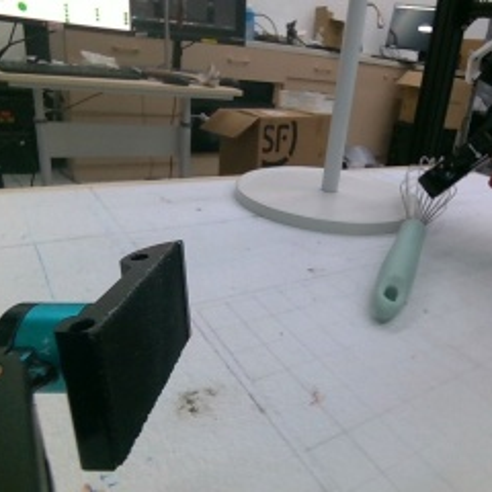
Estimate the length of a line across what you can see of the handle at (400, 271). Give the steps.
Physical size: about 2.3 cm
Opposite edges: (382, 266), (414, 275)
Size in the image = sqrt((414 - 382)^2 + (275 - 266)^2) = 33 px
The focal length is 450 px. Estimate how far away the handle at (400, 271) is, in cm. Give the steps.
Distance = focal length * physical size / size in the image = 450 * 2.3 / 33 = 31.4 cm
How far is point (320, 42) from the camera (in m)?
3.317
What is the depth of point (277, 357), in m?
0.240
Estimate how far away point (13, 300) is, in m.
0.259
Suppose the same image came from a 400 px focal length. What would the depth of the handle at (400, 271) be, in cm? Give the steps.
Distance = focal length * physical size / size in the image = 400 * 2.3 / 33 = 27.9 cm
